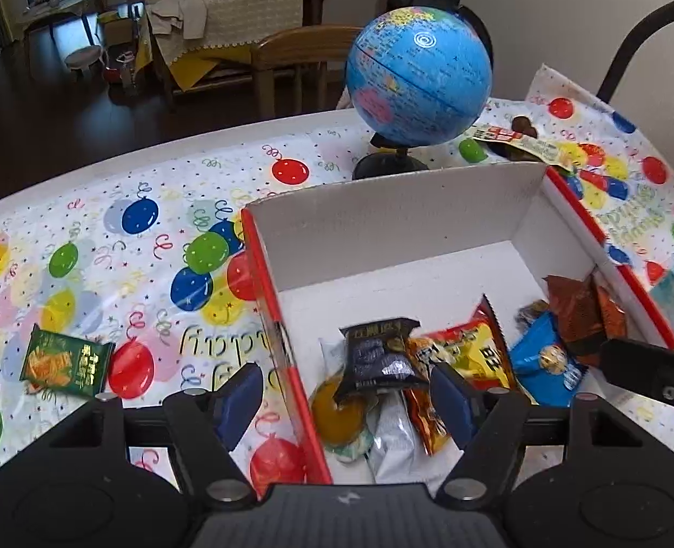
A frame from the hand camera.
[INFO] the balloon tablecloth at pixel (81, 239) depth from viewpoint: 14.8in
[INFO] camera range to the black snack packet at pixel (377, 356): 9.5in
[INFO] depth of the green packet at pixel (65, 360): 10.8in
[INFO] depth of the white box at pixel (406, 222): 13.4in
[INFO] further back: the globe at pixel (419, 77) or pixel (445, 245): pixel (445, 245)
[INFO] pixel (445, 245) to the balloon tablecloth at pixel (81, 239) straight line: 15.0in
